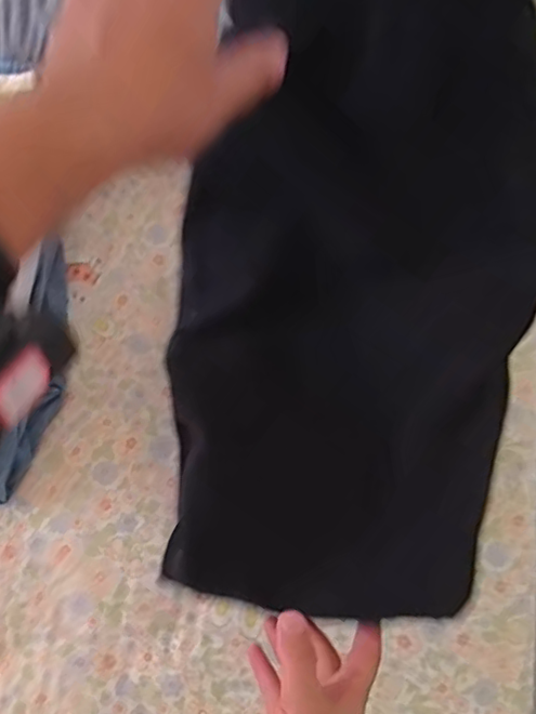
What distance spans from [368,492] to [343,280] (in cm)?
15.0

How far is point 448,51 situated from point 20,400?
362mm

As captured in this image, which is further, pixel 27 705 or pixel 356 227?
pixel 27 705

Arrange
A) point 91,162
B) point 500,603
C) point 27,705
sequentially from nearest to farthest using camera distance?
point 91,162
point 27,705
point 500,603

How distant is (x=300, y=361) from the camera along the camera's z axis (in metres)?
0.482

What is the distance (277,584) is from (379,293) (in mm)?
217

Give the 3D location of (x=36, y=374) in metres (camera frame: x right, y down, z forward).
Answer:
(-0.095, 0.007, 0.258)

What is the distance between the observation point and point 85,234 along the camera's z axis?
2.552 feet

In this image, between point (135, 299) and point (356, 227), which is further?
point (135, 299)

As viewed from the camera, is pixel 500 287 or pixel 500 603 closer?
pixel 500 287

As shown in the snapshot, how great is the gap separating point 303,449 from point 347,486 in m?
0.040

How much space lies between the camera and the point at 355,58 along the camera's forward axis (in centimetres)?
47.0

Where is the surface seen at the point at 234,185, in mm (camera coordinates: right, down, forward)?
(-26, -115, 479)

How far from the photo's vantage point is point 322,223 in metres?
0.484

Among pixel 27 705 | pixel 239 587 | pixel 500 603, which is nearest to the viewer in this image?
pixel 239 587

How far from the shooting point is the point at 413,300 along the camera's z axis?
1.556 ft

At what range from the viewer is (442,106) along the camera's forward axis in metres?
0.474

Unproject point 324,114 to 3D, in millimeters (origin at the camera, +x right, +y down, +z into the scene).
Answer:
(33, -156, 475)

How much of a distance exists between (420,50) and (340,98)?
0.054 meters

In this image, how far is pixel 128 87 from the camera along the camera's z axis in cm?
26.8

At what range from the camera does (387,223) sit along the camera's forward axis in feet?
1.581

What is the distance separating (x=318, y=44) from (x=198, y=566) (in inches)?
14.04

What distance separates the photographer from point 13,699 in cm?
56.2
